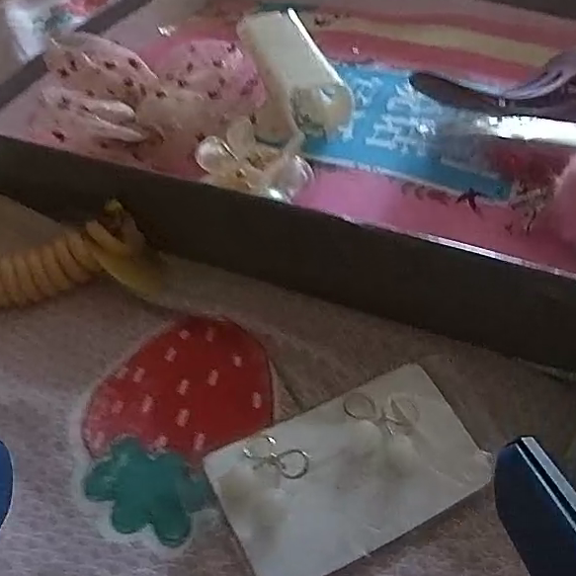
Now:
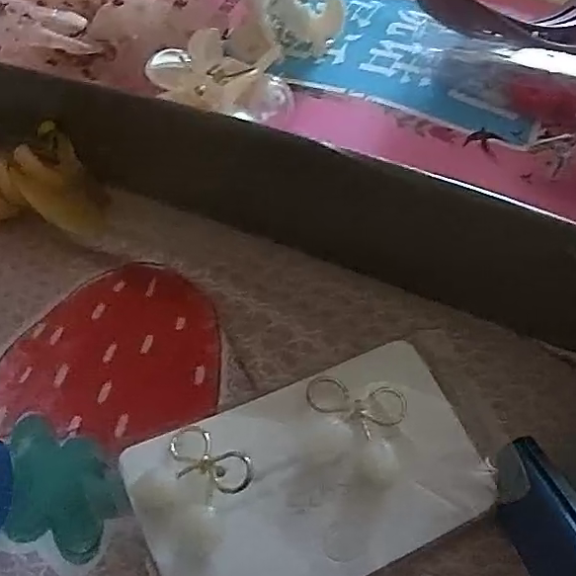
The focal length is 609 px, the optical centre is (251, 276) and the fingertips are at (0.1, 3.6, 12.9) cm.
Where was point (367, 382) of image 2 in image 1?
[388, 395]
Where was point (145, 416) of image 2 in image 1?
[217, 432]
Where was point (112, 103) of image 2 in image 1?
[166, 187]
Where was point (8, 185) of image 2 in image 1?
[84, 254]
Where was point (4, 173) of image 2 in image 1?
[80, 244]
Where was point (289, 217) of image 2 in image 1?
[319, 275]
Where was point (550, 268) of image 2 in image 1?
[527, 303]
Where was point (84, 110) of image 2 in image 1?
[142, 191]
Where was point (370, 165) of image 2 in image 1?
[379, 234]
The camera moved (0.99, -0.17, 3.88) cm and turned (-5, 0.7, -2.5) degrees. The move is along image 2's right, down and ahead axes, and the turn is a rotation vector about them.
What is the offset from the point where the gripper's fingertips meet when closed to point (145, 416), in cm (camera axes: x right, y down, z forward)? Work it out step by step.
Match in image 1: (217, 432)
Lens distortion: small
Without the rotation = (217, 432) rotated by (5, -0.7, 2.5) degrees = (205, 375)
Disparity in x = 205 − 145 = 60 px
Pixels from centre = 205 − 251 = -46 px
Depth = (focal length × move right − pixels from centre × move ahead) / disparity = (609 × 0.99 − (-46) × 3.88) / 60 = (602.91 − (-178.48)) / 60 = 781.39 / 60 = 13.0 cm
Right of the camera = (x − centre x) × depth / focal length = (145 − 251) × 13.0 / 609 = -2.3 cm
Down from the camera = (y − centre y) × depth / focal length = (416 − 276) × 13.0 / 609 = 3.0 cm
From the fingertips = (right, down, depth) − fingertips = (-2.3, 3.0, 13.0) − (0.1, 3.6, 12.9) = (-2.4, -0.6, 0.1) cm
Would closing now pinch that exact spot? maybe
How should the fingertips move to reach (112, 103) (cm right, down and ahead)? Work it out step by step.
Match in image 1: (166, 187)
Lens distortion: too large to triangulate
Estimated depth ≈ 14.3 cm
Right of the camera ≈ -3.4 cm
Down from the camera ≈ -4.3 cm
From the fingertips = (right, down, depth) − fingertips = (-3.4, -4.3, 14.3) − (0.1, 3.6, 12.9) = (-3.5, -7.9, 1.4) cm
Would closing now pinch that exact spot? no
